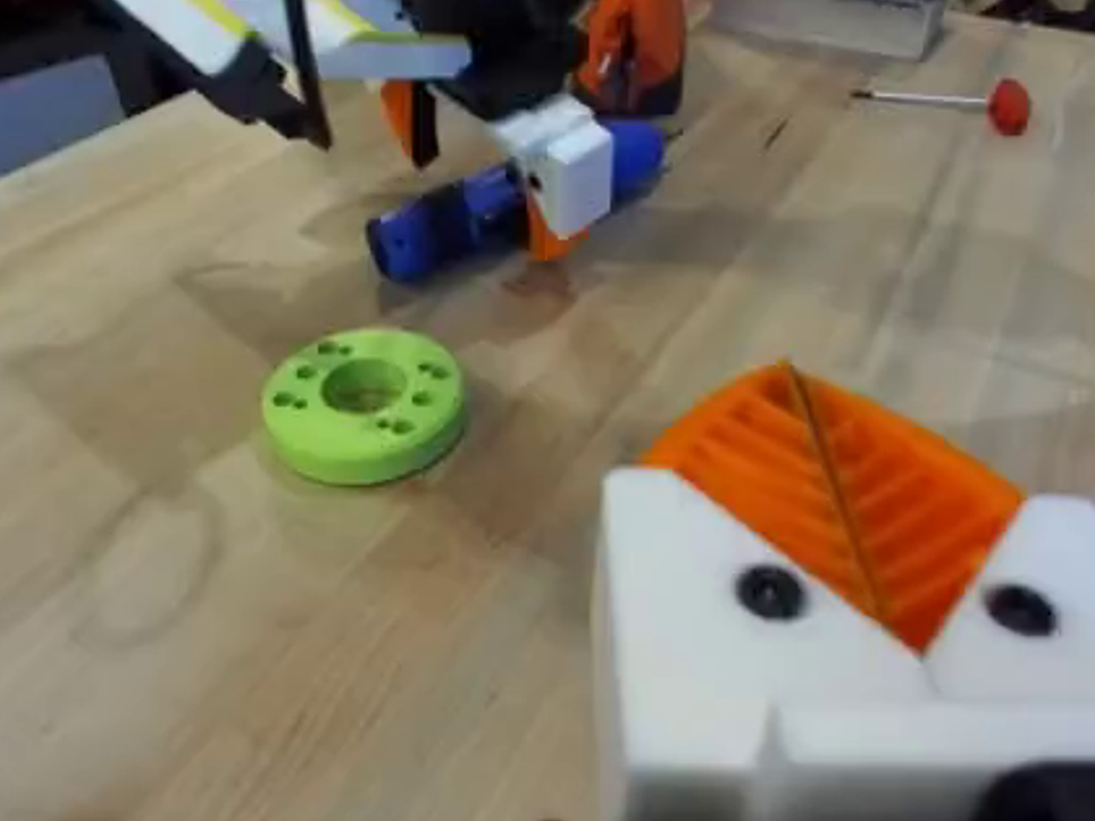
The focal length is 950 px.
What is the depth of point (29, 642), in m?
0.339
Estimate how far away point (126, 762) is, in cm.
30.4
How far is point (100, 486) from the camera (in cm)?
40.0
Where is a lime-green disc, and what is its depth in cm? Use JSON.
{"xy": [363, 397], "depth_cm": 43.9}
